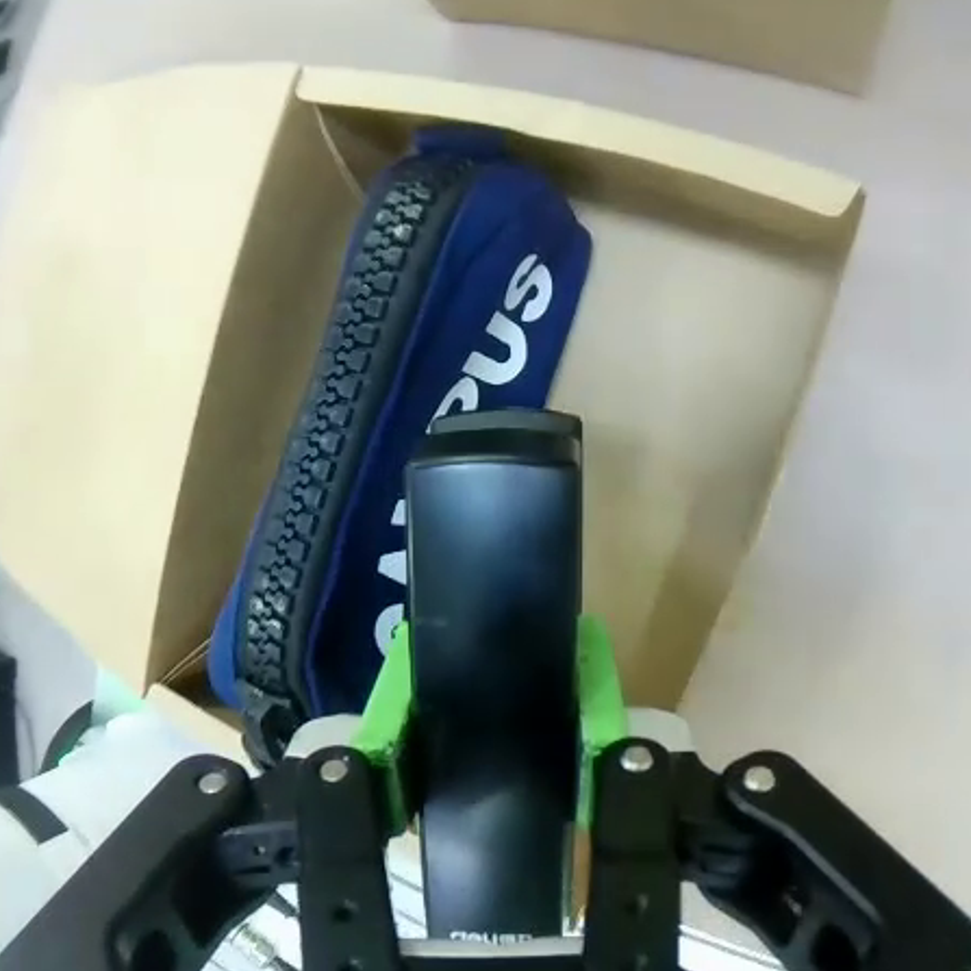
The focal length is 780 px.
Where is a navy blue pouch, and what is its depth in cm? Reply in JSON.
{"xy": [439, 350], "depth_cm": 23.4}
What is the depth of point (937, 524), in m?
0.249
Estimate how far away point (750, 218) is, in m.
0.247
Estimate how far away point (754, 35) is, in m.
0.231
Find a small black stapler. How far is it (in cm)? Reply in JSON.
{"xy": [496, 565], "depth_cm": 11.9}
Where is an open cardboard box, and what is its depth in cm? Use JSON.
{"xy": [633, 142], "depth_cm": 19.4}
